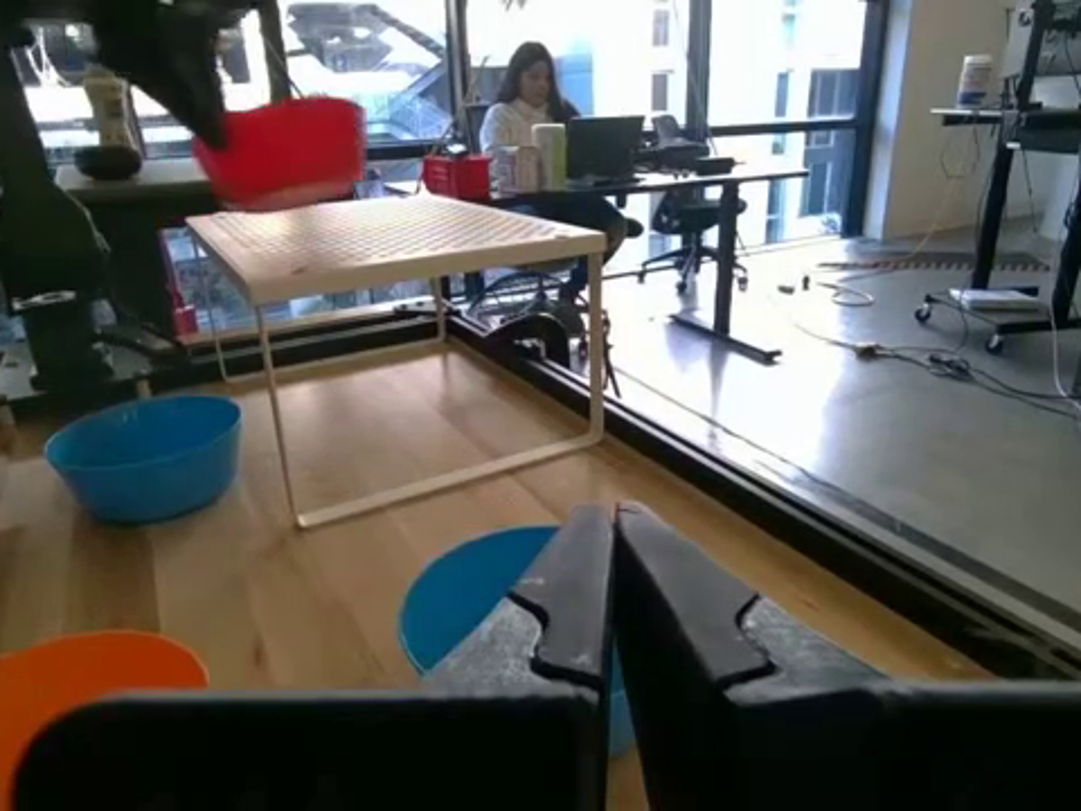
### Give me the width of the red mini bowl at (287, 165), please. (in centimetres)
6.1

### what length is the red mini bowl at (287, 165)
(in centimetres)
9.9

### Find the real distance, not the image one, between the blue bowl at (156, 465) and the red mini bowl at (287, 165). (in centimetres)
19.9

